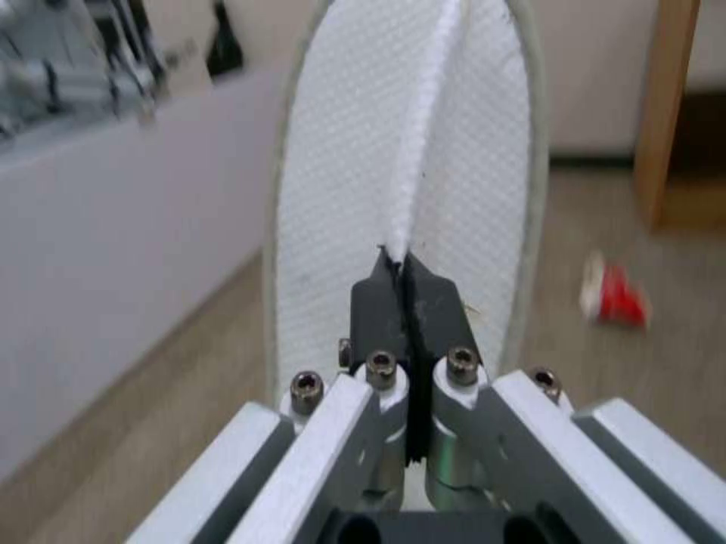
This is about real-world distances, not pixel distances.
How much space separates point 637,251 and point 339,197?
0.99 metres

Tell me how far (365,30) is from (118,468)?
0.79 meters

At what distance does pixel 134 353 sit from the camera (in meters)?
0.88

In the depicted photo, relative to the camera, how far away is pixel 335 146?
0.582ft

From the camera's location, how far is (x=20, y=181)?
2.244ft

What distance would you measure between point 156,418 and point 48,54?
0.87 m

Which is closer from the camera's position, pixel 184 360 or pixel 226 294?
pixel 184 360

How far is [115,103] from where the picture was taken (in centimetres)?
115.5

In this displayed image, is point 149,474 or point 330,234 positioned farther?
point 149,474

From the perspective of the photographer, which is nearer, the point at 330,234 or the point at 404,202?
the point at 404,202

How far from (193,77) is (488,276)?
7.247 feet

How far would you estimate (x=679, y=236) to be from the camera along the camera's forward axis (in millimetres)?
904

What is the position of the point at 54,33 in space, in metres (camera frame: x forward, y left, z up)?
(1.040, 0.880, 0.517)

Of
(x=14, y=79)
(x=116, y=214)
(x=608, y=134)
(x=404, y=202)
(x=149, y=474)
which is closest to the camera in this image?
(x=404, y=202)

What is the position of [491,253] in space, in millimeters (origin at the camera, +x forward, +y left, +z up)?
(157, -55, 7)

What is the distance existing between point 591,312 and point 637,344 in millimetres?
90

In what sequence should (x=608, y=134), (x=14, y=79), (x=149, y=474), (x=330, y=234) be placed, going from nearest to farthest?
(x=330, y=234) < (x=149, y=474) < (x=14, y=79) < (x=608, y=134)

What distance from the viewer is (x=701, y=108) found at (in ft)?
3.03

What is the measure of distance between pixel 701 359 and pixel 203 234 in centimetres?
113.0

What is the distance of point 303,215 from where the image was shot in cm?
17.9

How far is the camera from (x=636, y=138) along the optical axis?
1162mm

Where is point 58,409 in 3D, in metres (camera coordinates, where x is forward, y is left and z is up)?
(0.759, 0.634, -0.211)

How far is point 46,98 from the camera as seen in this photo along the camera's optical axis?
103.4 centimetres
